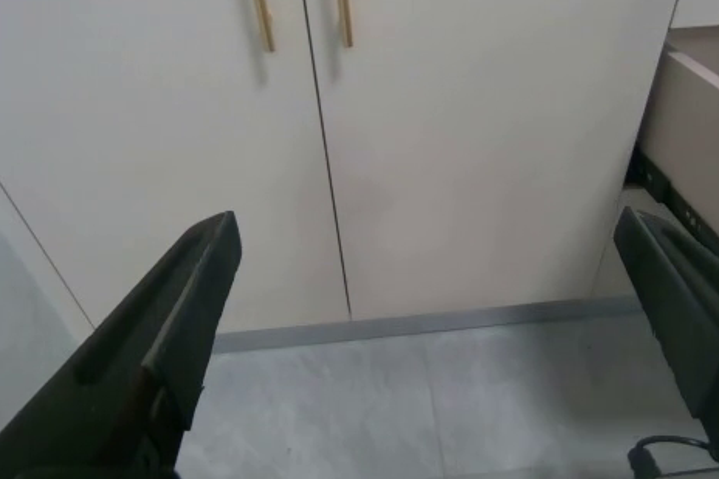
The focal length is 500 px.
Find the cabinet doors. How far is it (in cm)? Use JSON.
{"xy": [488, 104], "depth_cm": 62.6}
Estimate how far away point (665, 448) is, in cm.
78.5
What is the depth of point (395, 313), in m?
0.863
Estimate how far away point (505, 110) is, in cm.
63.3
